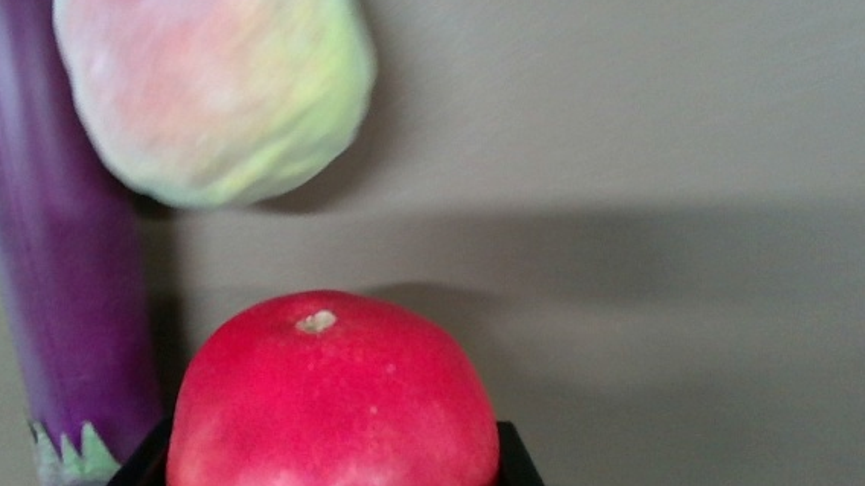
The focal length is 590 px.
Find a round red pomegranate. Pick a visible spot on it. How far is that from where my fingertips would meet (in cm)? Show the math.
Where the fingertips would meet: pixel (342, 441), depth: about 16.4 cm
Round red pomegranate: pixel (335, 456), depth: about 10.9 cm
Ahead = object depth - fingertip depth = 10.9 - 16.4 = -5.5 cm
Right of the fingertips: about 0.2 cm
Down from the fingertips: about -1.7 cm
Straight-line distance = sqrt(ahead^2 + right^2 + down^2) = sqrt((-5.5)^2 + 0.2^2 + (-1.7)^2) = 5.8 cm
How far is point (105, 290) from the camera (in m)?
0.162
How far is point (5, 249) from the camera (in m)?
0.156
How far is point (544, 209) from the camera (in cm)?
17.5
